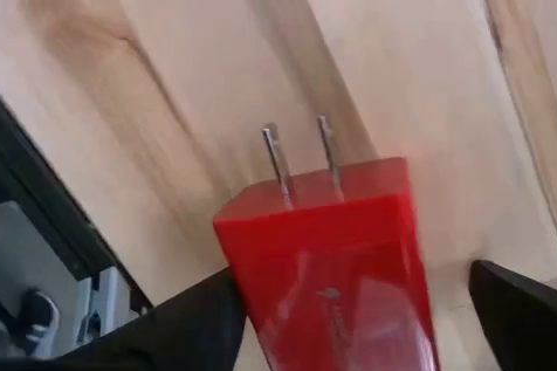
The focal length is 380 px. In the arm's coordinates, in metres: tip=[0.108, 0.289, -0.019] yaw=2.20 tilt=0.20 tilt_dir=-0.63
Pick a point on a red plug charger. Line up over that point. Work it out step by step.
Red plug charger: at (325, 253)
Where the gripper would land: (369, 276)
Offset right in the picture ~ -0.007 m
Offset up in the picture ~ 0.023 m
Picture right, in the arm's axes = (cos(yaw), sin(yaw)) = (cos(2.20), sin(2.20)) = (-0.589, 0.808)
Picture up, in the arm's axes = (-sin(yaw), cos(yaw)) = (-0.808, -0.589)
Move = offset right * picture right + offset up * picture up = -0.007 * (-0.589, 0.808) + 0.023 * (-0.808, -0.589) = (-0.014, -0.019) m
Target = tip + move = (0.108, 0.289) + (-0.014, -0.019) = (0.094, 0.270) m
Distance to move = sqrt((-0.014)**2 + (-0.019)**2) = 0.024 m
Lined up already (within 0.02 m)? 0.024 >= 0.02, so no
